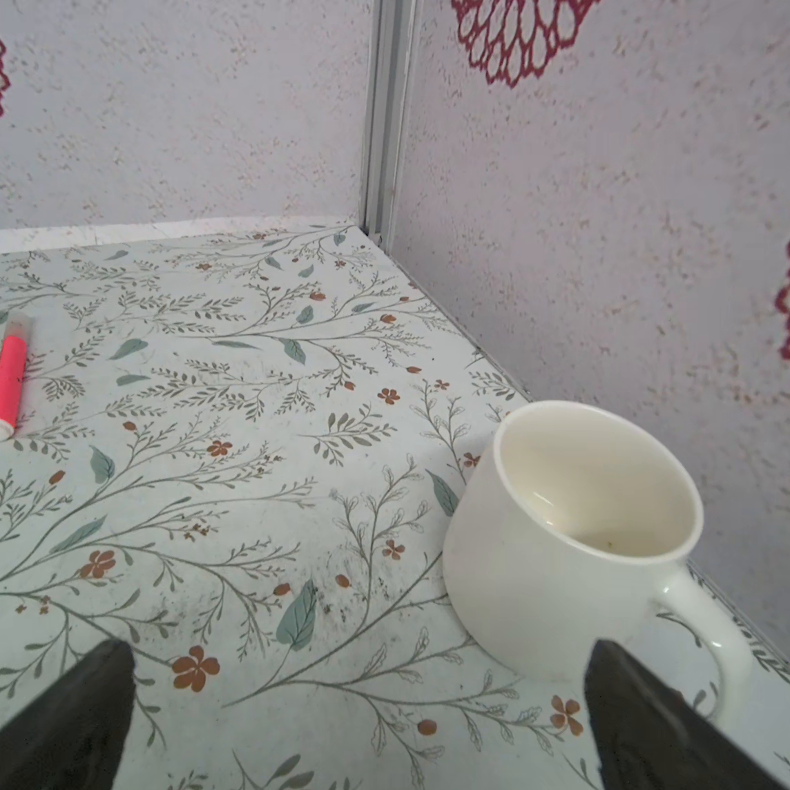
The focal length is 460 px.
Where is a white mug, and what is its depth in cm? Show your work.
Pixel: (513, 574)
Edge pixels: (569, 683), (667, 448)
Span in the image = √((667 - 569)² + (683 - 448)²) = 255 px
True span ≈ 10.3 cm
Depth = focal length × true span / span in the image = 460 × 10.3 / 255 = 18.6 cm
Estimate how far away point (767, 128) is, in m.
0.24
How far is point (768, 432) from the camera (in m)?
0.27
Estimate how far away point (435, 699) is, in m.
0.20
